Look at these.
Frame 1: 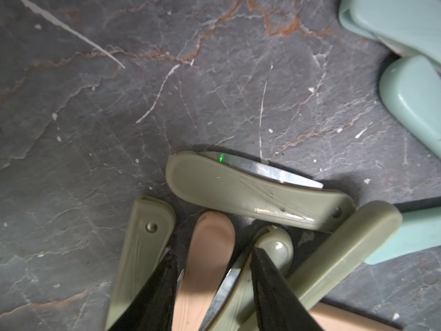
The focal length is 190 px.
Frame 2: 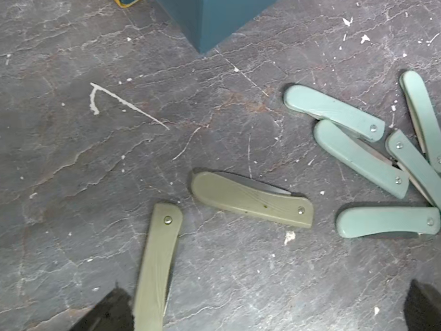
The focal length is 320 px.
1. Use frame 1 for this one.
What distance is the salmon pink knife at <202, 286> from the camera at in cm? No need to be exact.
10 centimetres
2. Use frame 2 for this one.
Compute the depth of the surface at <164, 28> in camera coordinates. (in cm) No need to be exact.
28 centimetres
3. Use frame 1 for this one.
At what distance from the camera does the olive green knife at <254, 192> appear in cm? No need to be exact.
9 centimetres
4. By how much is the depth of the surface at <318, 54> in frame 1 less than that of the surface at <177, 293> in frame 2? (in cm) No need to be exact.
16 centimetres
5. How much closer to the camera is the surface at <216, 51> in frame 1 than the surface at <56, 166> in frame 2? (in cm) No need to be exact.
18 centimetres
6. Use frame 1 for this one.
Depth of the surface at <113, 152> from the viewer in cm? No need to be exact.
9 centimetres
